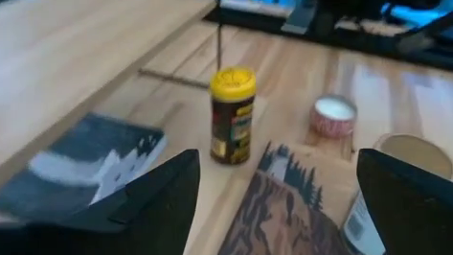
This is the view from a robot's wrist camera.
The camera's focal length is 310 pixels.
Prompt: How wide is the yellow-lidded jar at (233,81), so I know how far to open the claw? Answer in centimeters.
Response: 4 cm.

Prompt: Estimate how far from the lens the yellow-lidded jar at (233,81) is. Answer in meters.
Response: 0.31 m.

